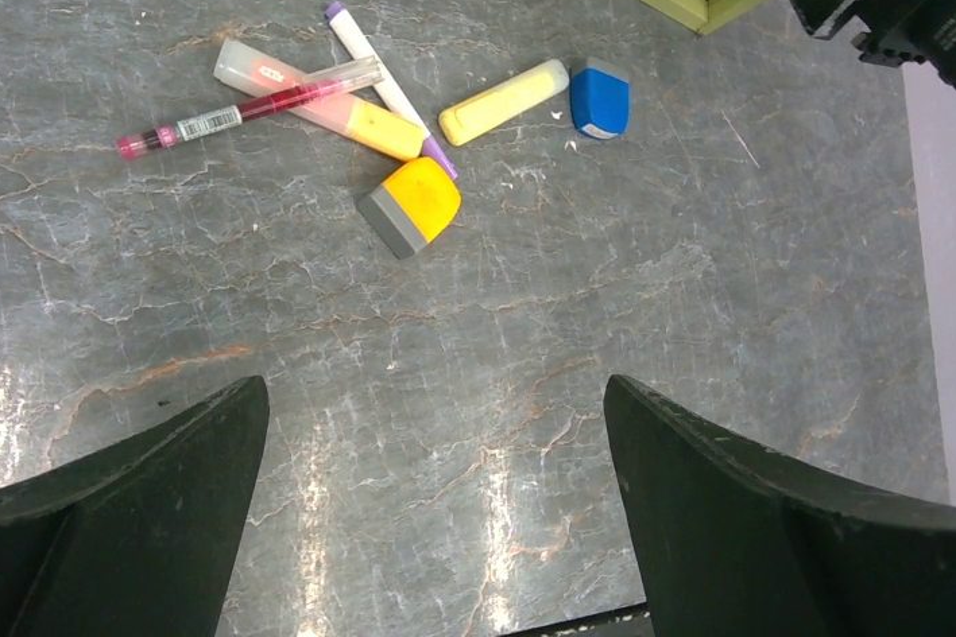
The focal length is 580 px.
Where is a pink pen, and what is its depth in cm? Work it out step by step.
Position in the image: (356, 74)
Endpoints: (118, 149), (380, 67)
Size in the image = sqrt((380 - 118)^2 + (149 - 67)^2) = 275 px
Actual size: about 14.0 cm
Distance from the camera = focal length * actual size / size in the image = 580 * 14.0 / 275 = 29.5 cm
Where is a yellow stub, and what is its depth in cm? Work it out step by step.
Position in the image: (420, 186)
Endpoints: (404, 166), (448, 222)
Size in the image = sqrt((448 - 404)^2 + (222 - 166)^2) = 71 px
Actual size: about 4.1 cm
Distance from the camera = focal length * actual size / size in the image = 580 * 4.1 / 71 = 33.5 cm
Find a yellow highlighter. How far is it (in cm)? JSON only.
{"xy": [468, 119], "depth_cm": 36.3}
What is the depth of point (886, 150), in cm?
70.6
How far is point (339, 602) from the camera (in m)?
0.305
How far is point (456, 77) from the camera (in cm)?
38.5
